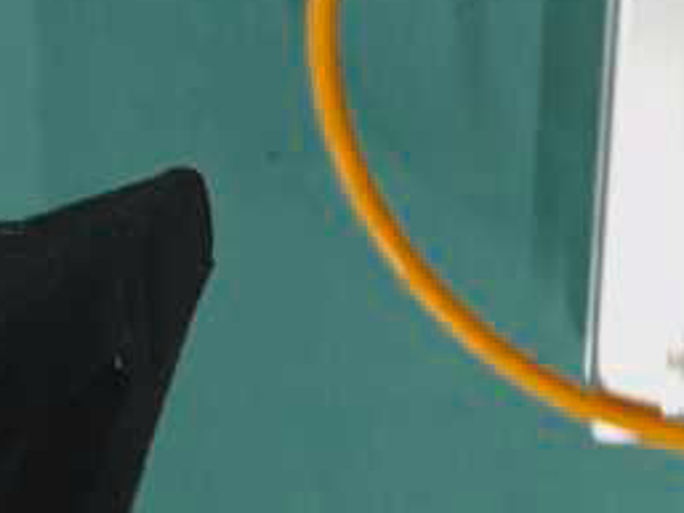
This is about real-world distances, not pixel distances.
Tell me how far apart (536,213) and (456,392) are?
0.038 meters

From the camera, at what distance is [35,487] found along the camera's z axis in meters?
0.132

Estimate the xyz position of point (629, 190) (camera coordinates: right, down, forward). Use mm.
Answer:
(44, -10, 263)

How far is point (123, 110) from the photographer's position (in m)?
0.294

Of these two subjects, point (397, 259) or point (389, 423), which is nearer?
point (397, 259)

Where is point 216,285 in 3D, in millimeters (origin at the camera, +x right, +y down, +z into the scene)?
(-22, 5, 306)

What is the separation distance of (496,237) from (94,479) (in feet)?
0.553

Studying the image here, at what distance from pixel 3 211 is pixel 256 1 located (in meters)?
0.059

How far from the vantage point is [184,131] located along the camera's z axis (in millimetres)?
294

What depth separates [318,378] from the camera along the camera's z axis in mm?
312

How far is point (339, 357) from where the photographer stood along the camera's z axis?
0.310 m

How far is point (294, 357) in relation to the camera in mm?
311

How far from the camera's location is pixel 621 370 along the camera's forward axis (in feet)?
0.916

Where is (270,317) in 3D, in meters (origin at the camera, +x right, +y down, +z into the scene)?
(-0.012, 0.011, 0.308)

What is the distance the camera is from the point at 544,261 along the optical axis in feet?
0.976

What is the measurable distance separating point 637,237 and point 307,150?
6.0cm

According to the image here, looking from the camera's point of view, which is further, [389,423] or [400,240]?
[389,423]

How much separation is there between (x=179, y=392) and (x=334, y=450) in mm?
30

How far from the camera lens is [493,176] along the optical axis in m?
0.292

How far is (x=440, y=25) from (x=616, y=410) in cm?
6.9
